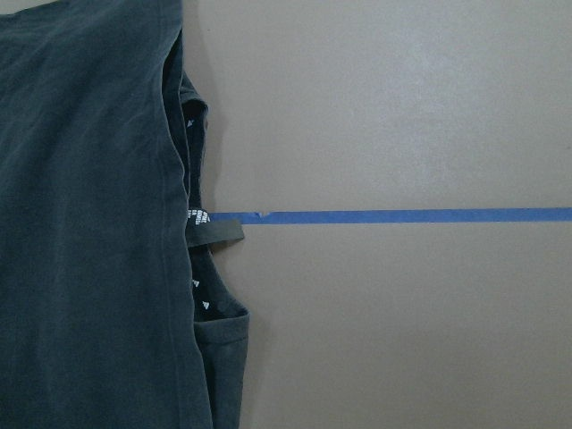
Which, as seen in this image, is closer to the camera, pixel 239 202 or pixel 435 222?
pixel 435 222

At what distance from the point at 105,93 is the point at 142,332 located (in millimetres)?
215

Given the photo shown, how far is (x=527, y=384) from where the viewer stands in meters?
0.260

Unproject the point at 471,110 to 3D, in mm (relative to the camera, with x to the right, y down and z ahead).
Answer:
(145, -81, 325)

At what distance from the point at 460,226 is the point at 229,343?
0.598ft

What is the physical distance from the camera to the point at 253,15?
385 millimetres

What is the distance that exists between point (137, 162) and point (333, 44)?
197mm

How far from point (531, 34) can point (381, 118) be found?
144 mm

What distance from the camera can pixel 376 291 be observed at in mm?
290

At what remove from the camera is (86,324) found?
30.0 cm

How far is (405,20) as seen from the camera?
0.361 meters

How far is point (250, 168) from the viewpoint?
13.13 inches

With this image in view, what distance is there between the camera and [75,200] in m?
0.334

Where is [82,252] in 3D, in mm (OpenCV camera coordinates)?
(-158, 30, 319)

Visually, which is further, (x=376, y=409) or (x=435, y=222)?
(x=435, y=222)

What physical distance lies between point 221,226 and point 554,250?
0.236 meters

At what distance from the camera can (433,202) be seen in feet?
1.001

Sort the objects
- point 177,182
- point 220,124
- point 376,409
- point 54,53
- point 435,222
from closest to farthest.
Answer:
point 376,409, point 435,222, point 177,182, point 220,124, point 54,53

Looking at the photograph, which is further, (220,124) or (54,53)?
(54,53)

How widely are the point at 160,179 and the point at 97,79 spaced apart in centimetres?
12.4

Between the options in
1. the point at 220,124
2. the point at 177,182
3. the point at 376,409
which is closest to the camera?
the point at 376,409

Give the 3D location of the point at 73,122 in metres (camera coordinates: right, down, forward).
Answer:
(-0.187, -0.079, 0.361)

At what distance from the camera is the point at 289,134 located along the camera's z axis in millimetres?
339
